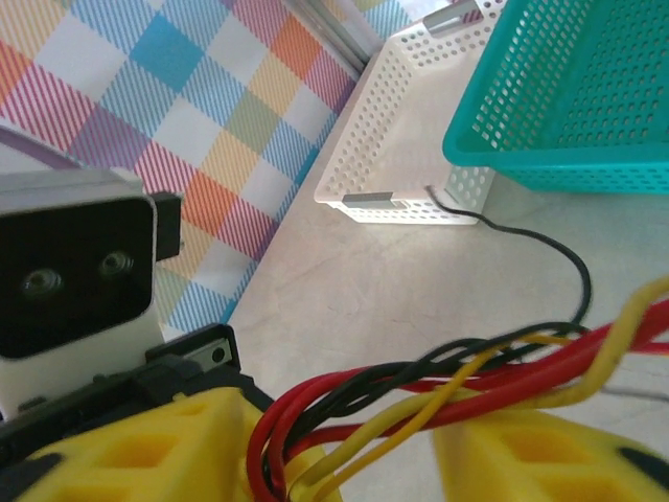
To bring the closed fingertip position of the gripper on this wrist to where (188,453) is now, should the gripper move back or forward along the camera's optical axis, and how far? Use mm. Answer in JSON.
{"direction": "back", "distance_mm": 28}

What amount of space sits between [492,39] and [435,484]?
418mm

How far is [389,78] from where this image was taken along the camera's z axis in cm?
61.0

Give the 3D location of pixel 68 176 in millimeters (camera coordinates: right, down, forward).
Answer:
(-73, -21, 113)

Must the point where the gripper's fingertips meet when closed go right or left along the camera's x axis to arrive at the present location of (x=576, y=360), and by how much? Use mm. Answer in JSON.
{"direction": "right", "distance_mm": 40}

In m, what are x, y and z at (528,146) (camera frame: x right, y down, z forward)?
(0.202, -0.107, 0.416)

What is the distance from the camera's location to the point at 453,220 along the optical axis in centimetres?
45.0

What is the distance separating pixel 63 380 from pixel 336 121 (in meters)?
0.726

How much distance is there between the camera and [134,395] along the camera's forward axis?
5.05 inches

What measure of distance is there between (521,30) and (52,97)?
1.980 feet

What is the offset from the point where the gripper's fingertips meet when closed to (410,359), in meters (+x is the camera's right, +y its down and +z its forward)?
(0.082, 0.075, 0.332)

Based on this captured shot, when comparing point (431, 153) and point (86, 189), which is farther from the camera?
point (431, 153)

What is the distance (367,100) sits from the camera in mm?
586

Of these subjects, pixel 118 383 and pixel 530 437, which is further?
pixel 118 383

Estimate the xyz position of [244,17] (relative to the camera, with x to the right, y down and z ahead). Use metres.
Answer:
(-0.150, -0.413, 0.715)

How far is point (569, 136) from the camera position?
0.410 m

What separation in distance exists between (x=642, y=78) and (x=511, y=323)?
0.264 m

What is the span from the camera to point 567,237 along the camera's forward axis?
14.52 inches

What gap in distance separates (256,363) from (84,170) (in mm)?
524

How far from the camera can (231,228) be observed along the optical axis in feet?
2.485

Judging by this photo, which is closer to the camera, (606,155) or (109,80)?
(606,155)

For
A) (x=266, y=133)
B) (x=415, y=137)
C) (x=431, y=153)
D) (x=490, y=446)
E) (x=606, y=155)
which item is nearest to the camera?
(x=490, y=446)

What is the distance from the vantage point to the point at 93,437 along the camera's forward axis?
6.9 cm

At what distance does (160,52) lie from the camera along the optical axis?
0.644 metres

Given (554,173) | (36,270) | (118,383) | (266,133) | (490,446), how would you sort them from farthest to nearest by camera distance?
(266,133)
(554,173)
(118,383)
(36,270)
(490,446)

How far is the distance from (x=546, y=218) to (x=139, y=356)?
0.376 metres

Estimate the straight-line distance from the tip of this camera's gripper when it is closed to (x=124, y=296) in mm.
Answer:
75
